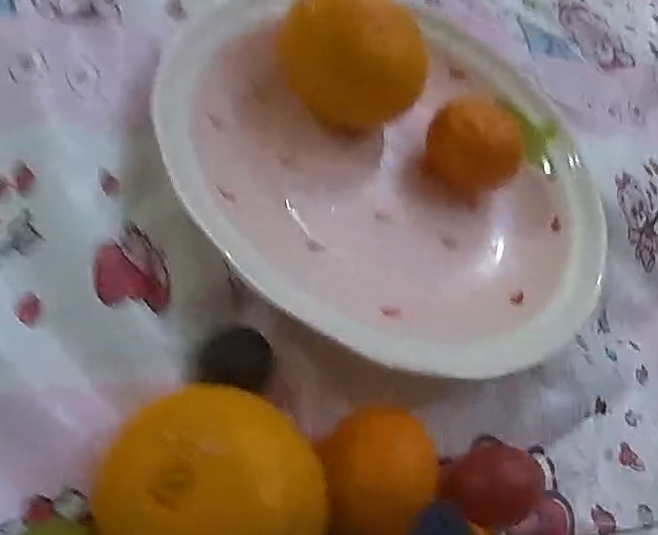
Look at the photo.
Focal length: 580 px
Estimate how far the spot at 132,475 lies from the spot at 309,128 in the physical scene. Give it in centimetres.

The estimated distance from the spot at 132,475 to the spot at 309,128 is 16.4 centimetres.

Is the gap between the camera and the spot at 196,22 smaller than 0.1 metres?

Nope

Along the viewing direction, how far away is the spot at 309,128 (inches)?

Seen from the camera, the spot at 309,128 lies at a depth of 9.6 inches.

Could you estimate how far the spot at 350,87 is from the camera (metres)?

Along the camera's viewing axis, the spot at 350,87 is 0.218 metres out.

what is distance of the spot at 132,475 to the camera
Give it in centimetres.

The range from the camera to the spot at 132,475 is 12.7 centimetres.

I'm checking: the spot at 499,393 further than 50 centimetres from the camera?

Nope

